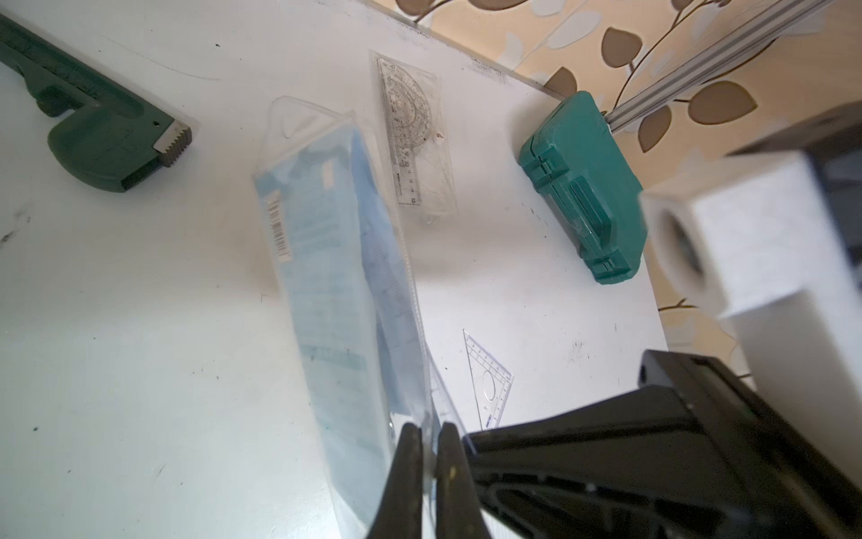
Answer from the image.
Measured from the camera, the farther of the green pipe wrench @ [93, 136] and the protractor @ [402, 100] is the protractor.
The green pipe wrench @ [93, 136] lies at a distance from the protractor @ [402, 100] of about 25.9 centimeters.
